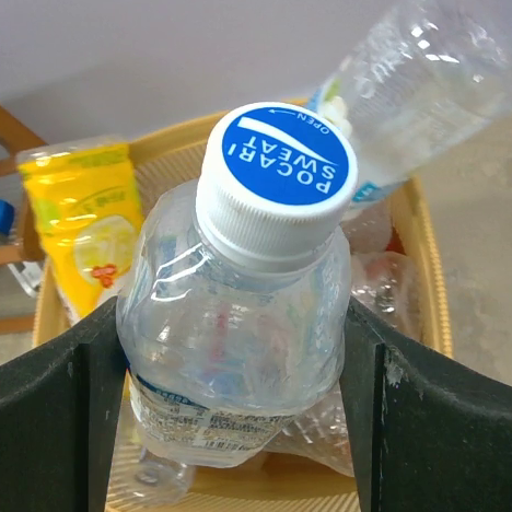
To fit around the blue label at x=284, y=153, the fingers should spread 2.5cm.
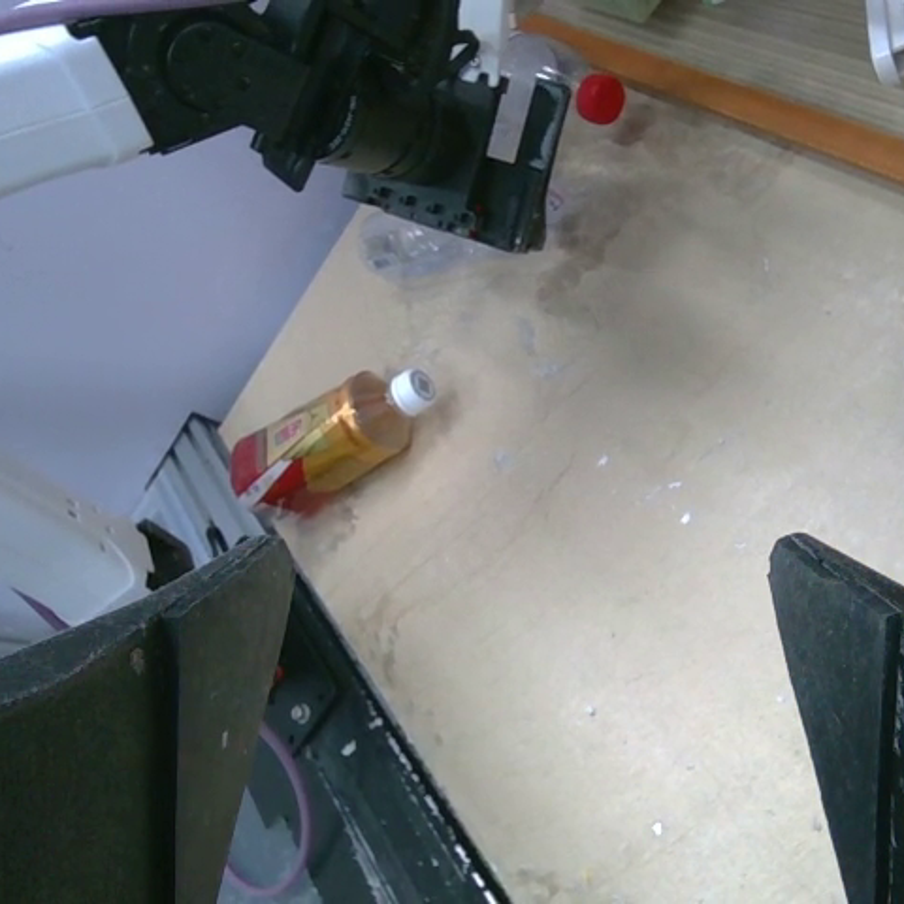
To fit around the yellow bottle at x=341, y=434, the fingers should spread 6.7cm.
